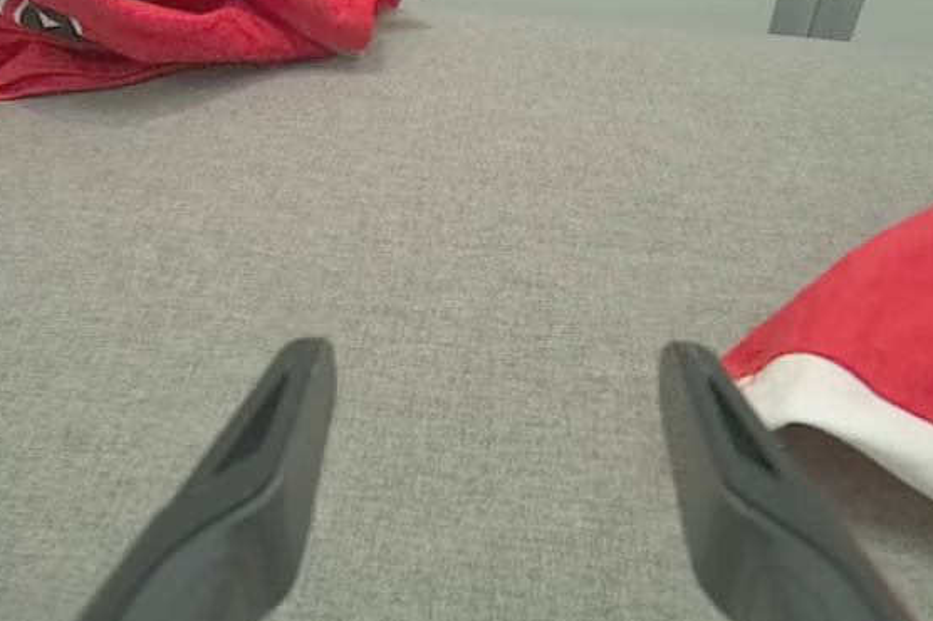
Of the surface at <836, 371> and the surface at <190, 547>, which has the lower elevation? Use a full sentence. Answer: The one that's lower is the surface at <836, 371>.
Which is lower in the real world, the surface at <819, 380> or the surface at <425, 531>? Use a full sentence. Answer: Of the surface at <819, 380> and the surface at <425, 531>, the surface at <425, 531> is lower.
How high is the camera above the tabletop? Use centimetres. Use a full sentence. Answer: The lens's height over the tabletop is 16.9 centimetres.
